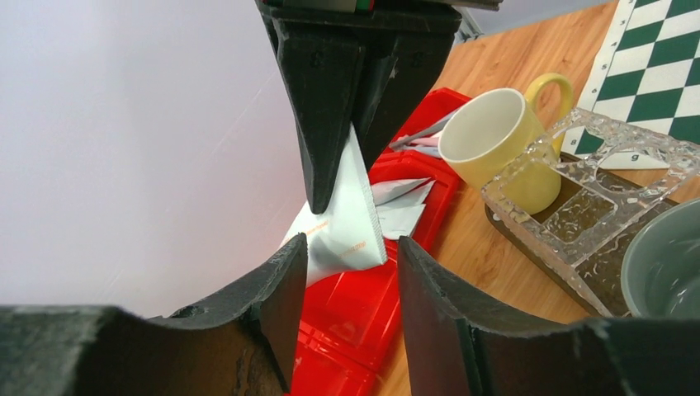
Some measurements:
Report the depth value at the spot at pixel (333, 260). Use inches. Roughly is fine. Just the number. 6
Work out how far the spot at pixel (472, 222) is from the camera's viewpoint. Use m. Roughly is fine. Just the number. 0.42
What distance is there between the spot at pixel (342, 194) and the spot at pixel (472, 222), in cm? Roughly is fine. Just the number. 32
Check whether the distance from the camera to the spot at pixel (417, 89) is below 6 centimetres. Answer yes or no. No
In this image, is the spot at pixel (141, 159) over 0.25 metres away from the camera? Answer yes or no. Yes
